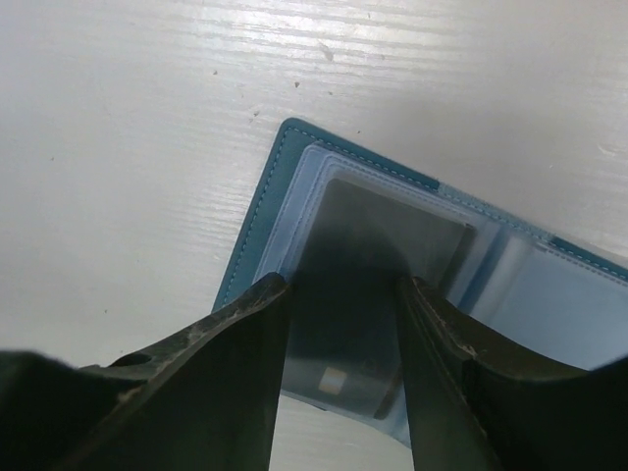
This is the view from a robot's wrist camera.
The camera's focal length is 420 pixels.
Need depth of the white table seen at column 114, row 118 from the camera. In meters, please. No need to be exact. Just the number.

0.16

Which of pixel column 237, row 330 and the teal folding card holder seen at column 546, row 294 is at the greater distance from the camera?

teal folding card holder seen at column 546, row 294

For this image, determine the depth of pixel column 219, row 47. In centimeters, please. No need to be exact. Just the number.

14

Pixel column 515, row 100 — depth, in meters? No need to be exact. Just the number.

0.13

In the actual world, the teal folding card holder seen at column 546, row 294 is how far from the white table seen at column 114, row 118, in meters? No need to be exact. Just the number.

0.17

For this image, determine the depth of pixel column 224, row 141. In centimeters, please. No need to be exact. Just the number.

15

